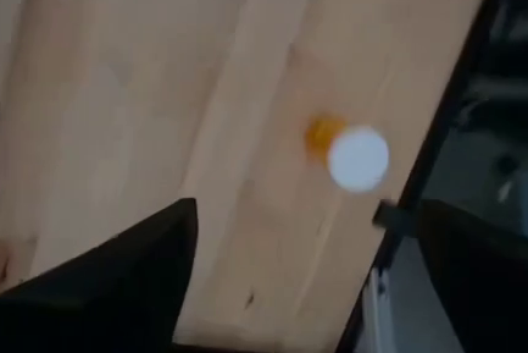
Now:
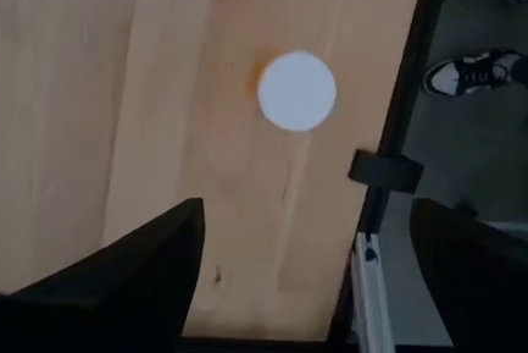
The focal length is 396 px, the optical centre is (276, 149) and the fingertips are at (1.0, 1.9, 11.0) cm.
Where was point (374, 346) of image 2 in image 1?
out of view
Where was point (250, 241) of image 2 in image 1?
[283, 269]
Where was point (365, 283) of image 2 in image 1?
[375, 312]
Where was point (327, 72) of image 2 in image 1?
[384, 147]
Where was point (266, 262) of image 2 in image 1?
[293, 288]
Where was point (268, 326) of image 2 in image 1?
[286, 345]
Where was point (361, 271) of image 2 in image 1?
[373, 301]
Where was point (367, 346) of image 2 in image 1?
out of view
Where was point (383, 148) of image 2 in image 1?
[402, 202]
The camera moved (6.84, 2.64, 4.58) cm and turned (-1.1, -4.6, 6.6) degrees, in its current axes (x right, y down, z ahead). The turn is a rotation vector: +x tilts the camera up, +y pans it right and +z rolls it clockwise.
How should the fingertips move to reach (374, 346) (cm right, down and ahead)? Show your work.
Match in image 1: out of view, so can't triangulate
Depth ~ 29.1 cm
Right of the camera ~ 7.3 cm
Down from the camera ~ 14.6 cm
From the fingertips = (right, down, depth) - fingertips = (7.3, 14.6, 29.1) - (1.0, 1.9, 11.0) = (6.3, 12.7, 18.1) cm
Between the fingers? no
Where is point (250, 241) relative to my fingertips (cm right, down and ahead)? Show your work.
Match in image 1: (283, 269)
Lens distortion: small
Without the rotation = (283, 269) rotated by (1.1, 4.6, -6.6) degrees = (328, 258)
Shift in x = 328 - 250 = 78 px
Pixels from centre = 328 - 276 = 52 px
Depth = (focal length * move right - pixels from centre * move ahead) / shift = (396 * 6.84 - 52 * 4.58) / 78 = (2708.64 - 238.16) / 78 = 2470.48 / 78 = 31.7 cm
Right of the camera = (x - centre x) * depth / focal length = (250 - 276) * 31.7 / 396 = -2.1 cm
Down from the camera = (y - centre y) * depth / focal length = (241 - 149) * 31.7 / 396 = 7.4 cm
From the fingertips = (right, down, depth) - fingertips = (-2.1, 7.4, 31.7) - (1.0, 1.9, 11.0) = (-3.1, 5.5, 20.7) cm
Between the fingers? no
